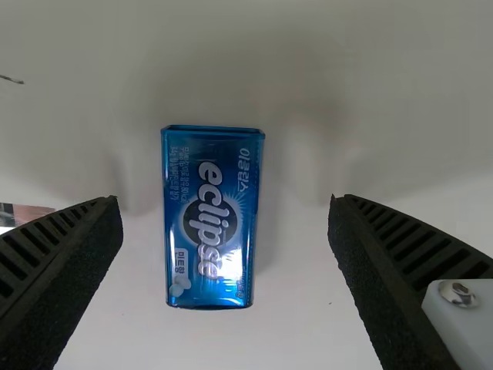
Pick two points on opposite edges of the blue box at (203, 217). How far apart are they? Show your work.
Actual size ≈ 3.7 cm
Edges: (165, 217), (256, 217)
Size in the image = 256 − 165 = 91 px
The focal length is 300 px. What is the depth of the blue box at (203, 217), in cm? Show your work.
Depth = focal length × actual size / size in the image = 300 × 3.7 / 91 = 12.2 cm
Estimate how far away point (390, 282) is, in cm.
7.0
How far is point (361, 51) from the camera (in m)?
0.127
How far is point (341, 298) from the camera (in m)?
0.163
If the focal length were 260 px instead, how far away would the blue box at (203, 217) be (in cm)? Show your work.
Depth = focal length × actual size / size in the image = 260 × 3.7 / 91 = 10.6 cm
